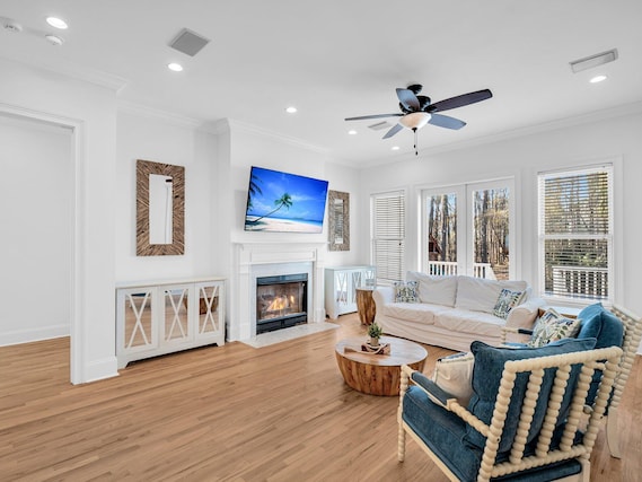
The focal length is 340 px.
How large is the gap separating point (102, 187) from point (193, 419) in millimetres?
2290

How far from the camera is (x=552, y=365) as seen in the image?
1358mm

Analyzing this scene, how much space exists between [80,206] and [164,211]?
118 centimetres

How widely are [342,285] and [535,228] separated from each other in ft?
9.94

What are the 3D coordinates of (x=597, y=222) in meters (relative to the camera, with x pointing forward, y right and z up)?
(4.51, 3.51, 0.23)

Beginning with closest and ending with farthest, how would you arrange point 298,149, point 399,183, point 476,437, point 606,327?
point 476,437 < point 606,327 < point 298,149 < point 399,183

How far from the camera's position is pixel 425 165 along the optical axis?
6013 mm

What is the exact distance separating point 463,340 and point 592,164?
109 inches

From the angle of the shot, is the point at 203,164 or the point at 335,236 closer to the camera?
the point at 203,164

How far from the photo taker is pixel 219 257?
15.3 ft

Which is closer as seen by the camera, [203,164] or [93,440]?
[93,440]

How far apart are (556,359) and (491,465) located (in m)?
0.50

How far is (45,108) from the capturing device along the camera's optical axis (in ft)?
9.59

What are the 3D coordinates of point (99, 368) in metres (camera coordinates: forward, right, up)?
(3.21, -2.14, -1.23)

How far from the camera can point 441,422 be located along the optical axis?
1.72 m

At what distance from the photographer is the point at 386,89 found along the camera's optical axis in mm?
3595

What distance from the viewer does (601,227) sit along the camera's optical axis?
14.7 feet

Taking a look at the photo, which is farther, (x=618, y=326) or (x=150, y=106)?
(x=150, y=106)

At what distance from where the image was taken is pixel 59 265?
4.56 m

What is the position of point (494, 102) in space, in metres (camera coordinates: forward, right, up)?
(3.98, 1.97, 1.58)

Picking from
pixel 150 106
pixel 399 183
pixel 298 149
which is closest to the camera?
pixel 150 106

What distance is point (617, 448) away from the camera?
7.32 ft

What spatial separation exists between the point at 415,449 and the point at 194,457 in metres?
1.42
